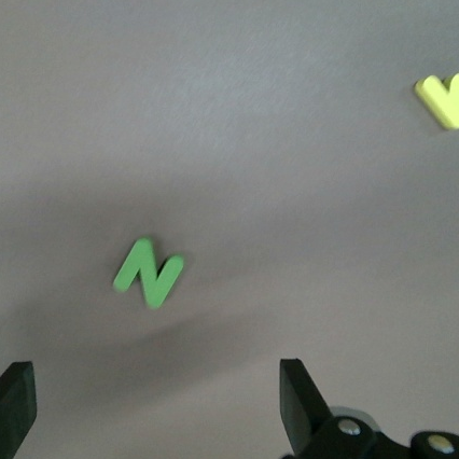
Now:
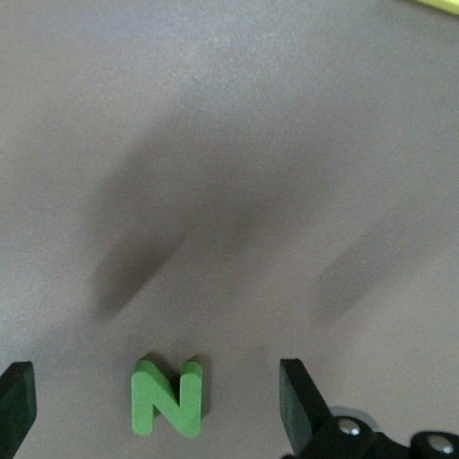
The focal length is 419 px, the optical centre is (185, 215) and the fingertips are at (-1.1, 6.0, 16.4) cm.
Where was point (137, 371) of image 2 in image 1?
[141, 238]
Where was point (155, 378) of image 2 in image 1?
[151, 250]
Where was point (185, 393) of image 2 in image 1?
[166, 271]
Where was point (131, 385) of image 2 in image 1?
[133, 246]
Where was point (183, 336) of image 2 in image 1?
[183, 232]
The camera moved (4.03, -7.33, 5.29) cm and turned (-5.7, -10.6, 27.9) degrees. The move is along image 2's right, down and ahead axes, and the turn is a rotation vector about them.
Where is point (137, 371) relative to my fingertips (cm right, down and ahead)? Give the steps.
In image 1: (141, 238)
Lens distortion: small
Corrected for the turn = (141, 238) rotated by (5.7, 10.6, -27.9) degrees = (222, 197)
Shift in y = 197 − 371 = -174 px
Pixels from centre = 197 − 215 = -18 px
Depth = (focal length × move down − pixels from centre × move ahead) ÷ shift = (419 × (-7.33) − (-18) × 5.29) ÷ (-174) = (-3071.27 − (-95.22)) ÷ (-174) = -2976.05 ÷ (-174) = 17.1 cm
Right of the camera = (x − centre x) × depth ÷ focal length = (137 − 185) × 17.1 ÷ 419 = -2.0 cm
Down from the camera = (y − centre y) × depth ÷ focal length = (371 − 215) × 17.1 ÷ 419 = 6.4 cm
Offset = (right, down, depth) − fingertips = (-2.0, 6.4, 17.1) − (-1.1, 6.0, 16.4) = (-0.9, 0.4, 0.7) cm
Would closing now pinch that exact spot? maybe
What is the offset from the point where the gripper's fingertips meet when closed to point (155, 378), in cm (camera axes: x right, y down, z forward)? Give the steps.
In image 1: (151, 250)
Lens distortion: small
Corrected for the turn = (151, 250) rotated by (5.7, 10.6, -27.9) degrees = (236, 203)
Shift in y = 203 − 378 = -175 px
Pixels from centre = 203 − 215 = -12 px
Depth = (focal length × move down − pixels from centre × move ahead) ÷ shift = (419 × (-7.33) − (-12) × 5.29) ÷ (-175) = (-3071.27 − (-63.48)) ÷ (-175) = -3007.79 ÷ (-175) = 17.2 cm
Right of the camera = (x − centre x) × depth ÷ focal length = (155 − 185) × 17.2 ÷ 419 = -1.2 cm
Down from the camera = (y − centre y) × depth ÷ focal length = (378 − 215) × 17.2 ÷ 419 = 6.7 cm
Offset = (right, down, depth) − fingertips = (-1.2, 6.7, 17.2) − (-1.1, 6.0, 16.4) = (-0.1, 0.7, 0.8) cm
Would closing now pinch that exact spot? maybe
